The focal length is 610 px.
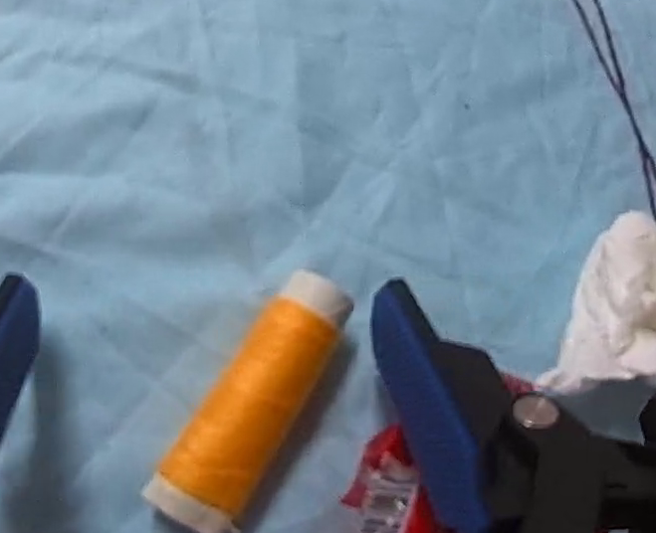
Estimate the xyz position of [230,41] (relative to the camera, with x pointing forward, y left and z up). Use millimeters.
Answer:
(154, 25, 60)

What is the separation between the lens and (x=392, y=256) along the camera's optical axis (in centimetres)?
14.9

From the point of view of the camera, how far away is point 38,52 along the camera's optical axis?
13.9cm

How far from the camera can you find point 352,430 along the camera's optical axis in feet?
0.44

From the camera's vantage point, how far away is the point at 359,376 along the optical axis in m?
0.14

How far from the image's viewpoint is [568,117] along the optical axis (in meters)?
0.18

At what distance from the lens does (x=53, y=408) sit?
11.8cm

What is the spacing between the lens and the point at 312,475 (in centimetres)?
12.9

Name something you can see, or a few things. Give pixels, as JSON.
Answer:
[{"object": "thread spool", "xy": [250, 416]}]

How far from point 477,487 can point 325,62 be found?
121mm

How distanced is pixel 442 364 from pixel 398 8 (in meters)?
0.12

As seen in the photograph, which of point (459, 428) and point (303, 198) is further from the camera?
point (303, 198)

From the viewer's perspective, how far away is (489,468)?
79 millimetres

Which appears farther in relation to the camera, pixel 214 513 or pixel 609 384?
pixel 609 384

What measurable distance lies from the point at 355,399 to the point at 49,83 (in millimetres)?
107

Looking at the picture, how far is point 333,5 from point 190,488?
5.26 inches

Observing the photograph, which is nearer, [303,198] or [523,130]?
[303,198]

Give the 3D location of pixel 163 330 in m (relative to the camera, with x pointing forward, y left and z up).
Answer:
(0.129, 0.035, -0.014)
